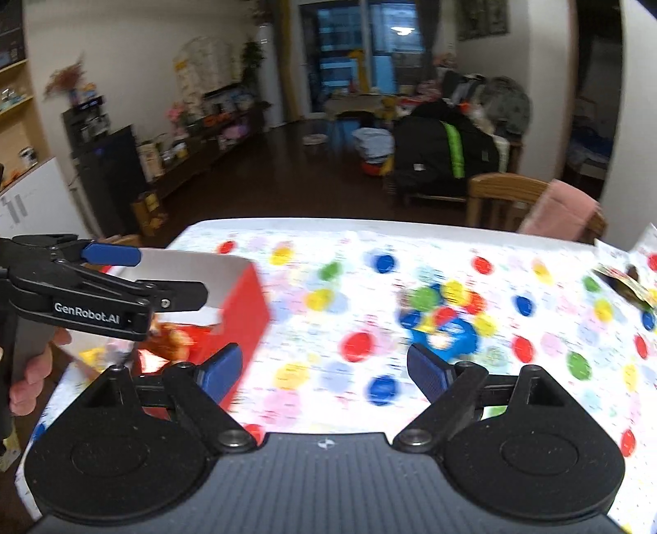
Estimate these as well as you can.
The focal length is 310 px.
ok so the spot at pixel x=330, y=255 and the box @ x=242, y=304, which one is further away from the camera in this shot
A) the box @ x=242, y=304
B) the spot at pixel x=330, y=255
B) the spot at pixel x=330, y=255
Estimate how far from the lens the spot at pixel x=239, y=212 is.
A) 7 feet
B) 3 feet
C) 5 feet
A) 7 feet
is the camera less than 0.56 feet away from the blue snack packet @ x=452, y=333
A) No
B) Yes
A) No
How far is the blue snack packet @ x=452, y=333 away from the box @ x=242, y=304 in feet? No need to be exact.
1 foot
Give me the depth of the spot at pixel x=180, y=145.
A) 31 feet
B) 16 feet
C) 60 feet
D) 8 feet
D) 8 feet
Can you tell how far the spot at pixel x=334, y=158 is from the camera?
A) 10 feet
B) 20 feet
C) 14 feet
A) 10 feet
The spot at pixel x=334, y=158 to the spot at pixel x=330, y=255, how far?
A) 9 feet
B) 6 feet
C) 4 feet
A) 9 feet
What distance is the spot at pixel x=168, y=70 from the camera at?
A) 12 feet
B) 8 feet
B) 8 feet
